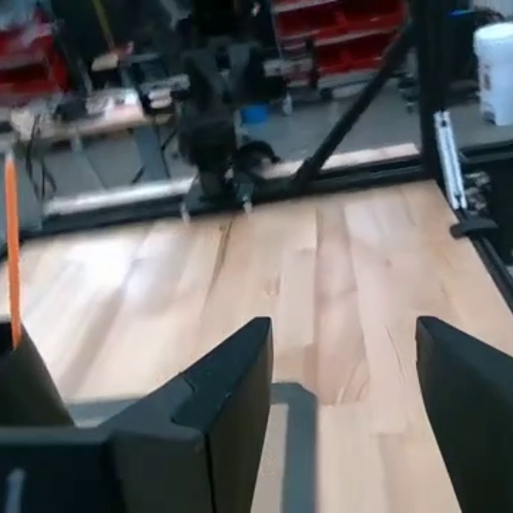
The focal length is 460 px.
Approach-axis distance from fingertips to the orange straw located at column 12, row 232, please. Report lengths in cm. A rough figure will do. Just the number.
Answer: 20
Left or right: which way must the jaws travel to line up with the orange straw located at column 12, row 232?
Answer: left
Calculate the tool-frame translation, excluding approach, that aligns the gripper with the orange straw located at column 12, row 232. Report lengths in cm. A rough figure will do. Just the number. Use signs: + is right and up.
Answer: (-21, -3)
